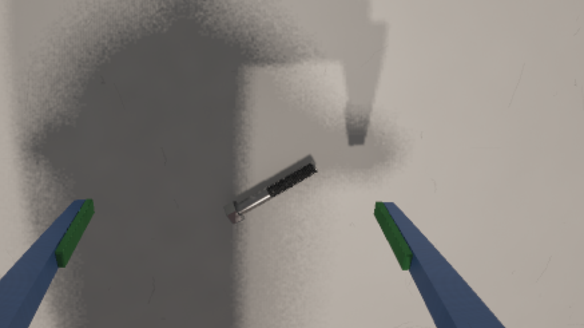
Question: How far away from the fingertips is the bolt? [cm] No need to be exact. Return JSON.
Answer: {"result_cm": 3}

